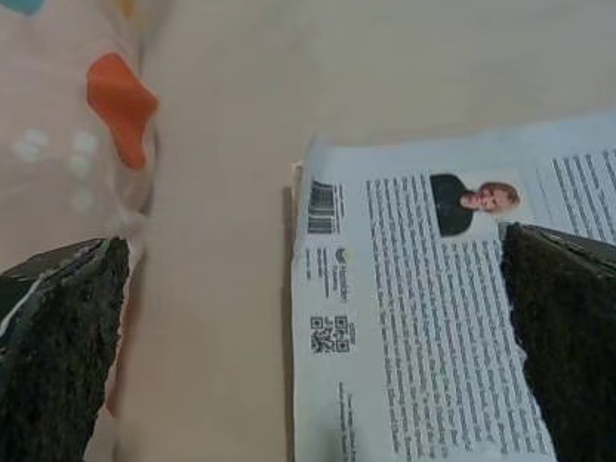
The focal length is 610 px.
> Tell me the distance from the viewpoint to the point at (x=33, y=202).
17.4cm
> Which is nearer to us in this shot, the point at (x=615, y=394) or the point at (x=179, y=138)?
the point at (x=615, y=394)
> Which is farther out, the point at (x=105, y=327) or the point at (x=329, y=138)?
the point at (x=329, y=138)
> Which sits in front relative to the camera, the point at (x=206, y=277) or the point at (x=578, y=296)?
the point at (x=578, y=296)
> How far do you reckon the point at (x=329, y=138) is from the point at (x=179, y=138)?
7.5cm
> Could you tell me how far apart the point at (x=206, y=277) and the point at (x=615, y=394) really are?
19.0cm
